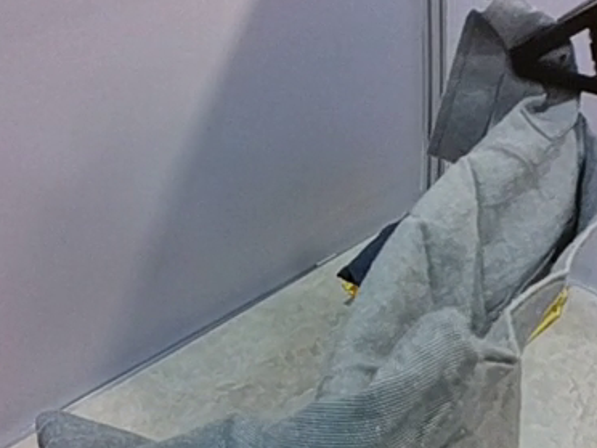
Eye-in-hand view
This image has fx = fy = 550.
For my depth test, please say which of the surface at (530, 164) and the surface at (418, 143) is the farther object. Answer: surface at (418, 143)
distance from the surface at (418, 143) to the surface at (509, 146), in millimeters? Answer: 779
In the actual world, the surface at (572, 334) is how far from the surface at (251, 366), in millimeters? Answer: 464
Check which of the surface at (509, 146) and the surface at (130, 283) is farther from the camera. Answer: surface at (130, 283)
